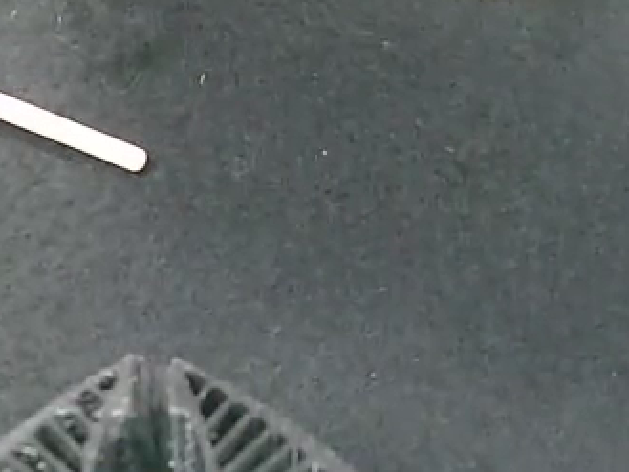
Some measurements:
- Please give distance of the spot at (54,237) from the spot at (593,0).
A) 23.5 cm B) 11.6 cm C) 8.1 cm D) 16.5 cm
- D
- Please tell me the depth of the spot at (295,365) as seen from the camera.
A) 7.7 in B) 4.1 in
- A
